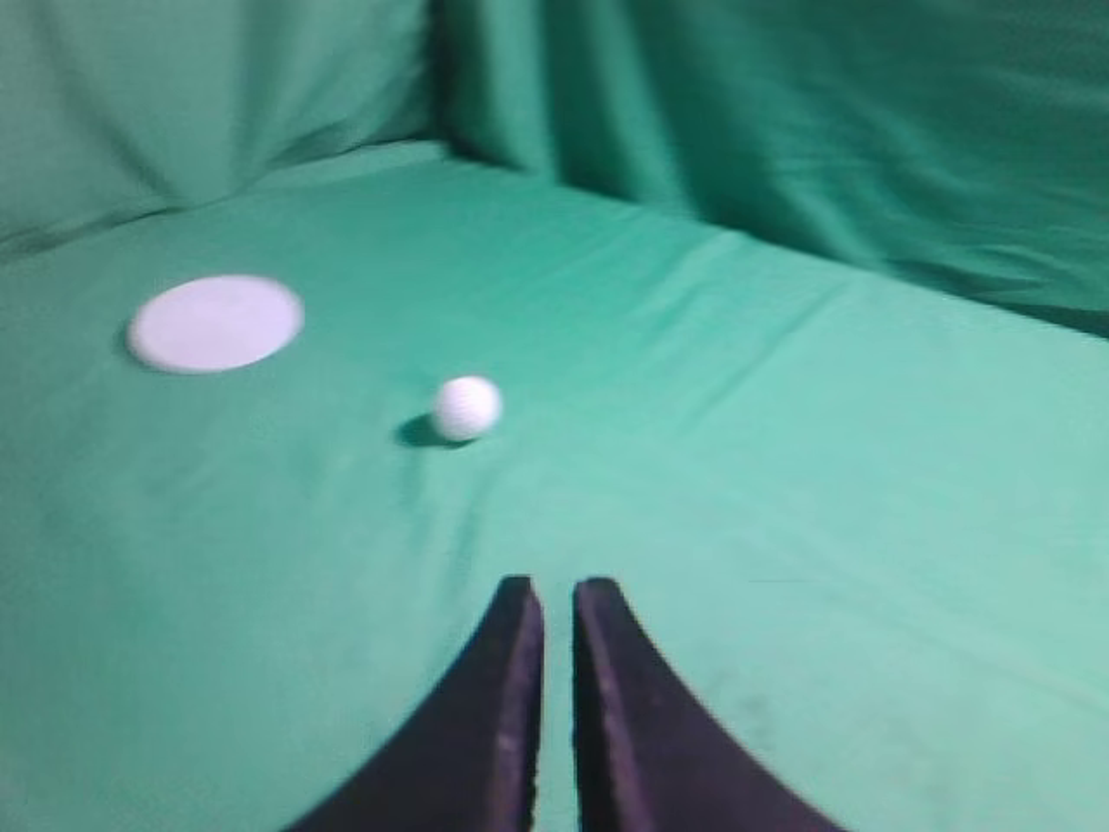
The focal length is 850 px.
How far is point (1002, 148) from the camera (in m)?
0.66
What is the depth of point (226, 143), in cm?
88.2
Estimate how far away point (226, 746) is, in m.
0.38
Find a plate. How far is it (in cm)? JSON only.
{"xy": [215, 325], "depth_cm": 67.4}
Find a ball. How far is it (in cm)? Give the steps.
Location: (463, 408)
Edge pixels: (432, 409), (501, 409)
Apparent size = 501 - 432 = 69 px
Physical size: about 4.4 cm
Distance from the camera = focal length * physical size / apparent size = 850 * 4.4 / 69 = 54.2 cm
